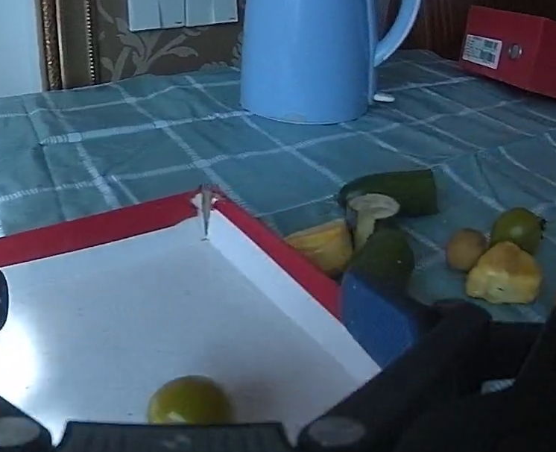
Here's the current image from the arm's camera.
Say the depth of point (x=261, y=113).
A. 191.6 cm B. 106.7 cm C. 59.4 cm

C

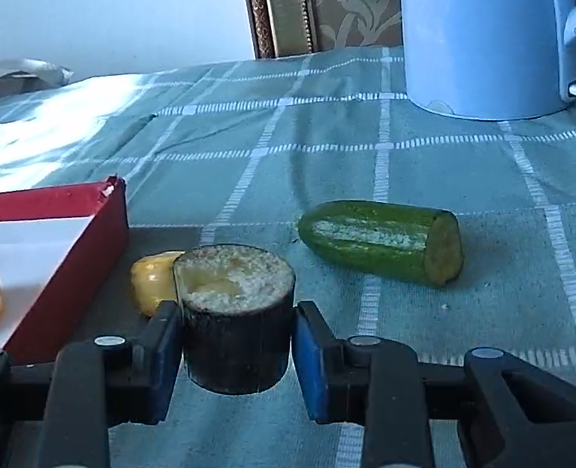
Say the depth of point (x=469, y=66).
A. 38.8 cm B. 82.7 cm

A

